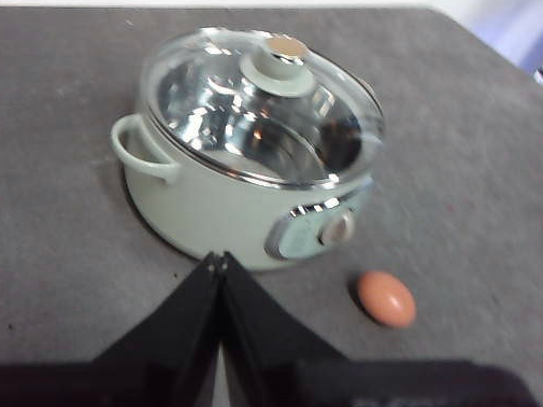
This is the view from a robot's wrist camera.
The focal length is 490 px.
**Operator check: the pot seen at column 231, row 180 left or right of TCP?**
Right.

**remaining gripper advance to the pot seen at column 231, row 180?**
238 mm.

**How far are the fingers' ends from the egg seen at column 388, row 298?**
380 mm.

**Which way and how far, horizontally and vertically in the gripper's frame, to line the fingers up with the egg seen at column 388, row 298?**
161 mm right and 205 mm down.

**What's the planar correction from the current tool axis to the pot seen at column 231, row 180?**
10 mm right and 69 mm down.

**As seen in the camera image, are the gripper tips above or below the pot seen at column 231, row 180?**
Below.

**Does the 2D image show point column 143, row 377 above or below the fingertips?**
Below.

